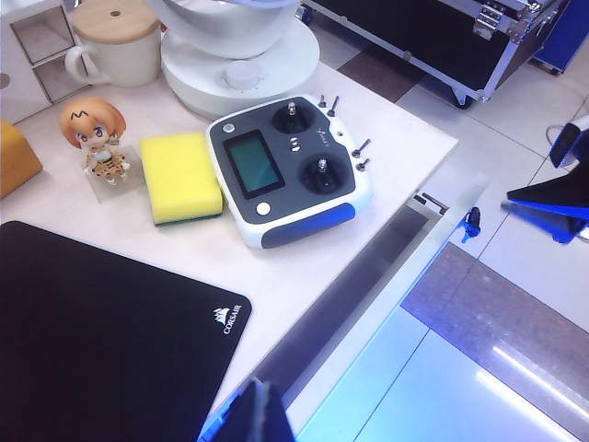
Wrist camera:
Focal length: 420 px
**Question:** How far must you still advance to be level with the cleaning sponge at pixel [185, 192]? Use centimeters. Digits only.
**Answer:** 32.4

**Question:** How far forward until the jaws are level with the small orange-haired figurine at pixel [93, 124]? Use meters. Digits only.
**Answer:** 0.329

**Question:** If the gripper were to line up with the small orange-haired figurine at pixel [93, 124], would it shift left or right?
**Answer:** left

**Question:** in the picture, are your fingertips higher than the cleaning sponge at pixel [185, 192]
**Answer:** no

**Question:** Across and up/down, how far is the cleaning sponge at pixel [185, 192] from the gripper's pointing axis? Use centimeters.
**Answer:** left 11.4, down 10.2

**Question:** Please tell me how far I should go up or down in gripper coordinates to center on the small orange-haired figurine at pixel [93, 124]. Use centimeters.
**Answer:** down 3.3

